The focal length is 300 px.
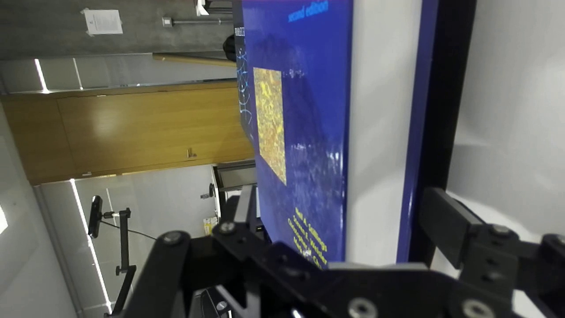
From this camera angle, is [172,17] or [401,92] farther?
[172,17]

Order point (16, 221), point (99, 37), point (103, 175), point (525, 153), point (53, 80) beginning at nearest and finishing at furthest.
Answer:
point (525, 153) < point (16, 221) < point (99, 37) < point (53, 80) < point (103, 175)

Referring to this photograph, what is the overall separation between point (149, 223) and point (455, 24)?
15.103 feet

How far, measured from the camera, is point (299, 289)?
7.9 cm

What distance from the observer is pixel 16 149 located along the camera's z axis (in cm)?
339.1

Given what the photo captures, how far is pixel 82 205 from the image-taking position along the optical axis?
12.840 feet

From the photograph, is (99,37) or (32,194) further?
(32,194)

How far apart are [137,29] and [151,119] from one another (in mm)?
1039

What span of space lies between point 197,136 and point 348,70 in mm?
3944

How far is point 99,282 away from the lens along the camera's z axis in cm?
435.1

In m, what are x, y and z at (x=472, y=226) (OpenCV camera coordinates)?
(0.074, 0.026, 0.115)

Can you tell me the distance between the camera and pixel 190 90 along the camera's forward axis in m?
3.667

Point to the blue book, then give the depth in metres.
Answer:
(314, 119), 0.139 metres

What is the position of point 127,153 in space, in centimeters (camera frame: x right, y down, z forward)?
(-186.0, -6.3, 374.5)

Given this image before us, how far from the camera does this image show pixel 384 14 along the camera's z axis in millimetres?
107

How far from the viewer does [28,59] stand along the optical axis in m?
3.195

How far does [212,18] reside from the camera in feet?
10.411

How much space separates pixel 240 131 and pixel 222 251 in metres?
3.967
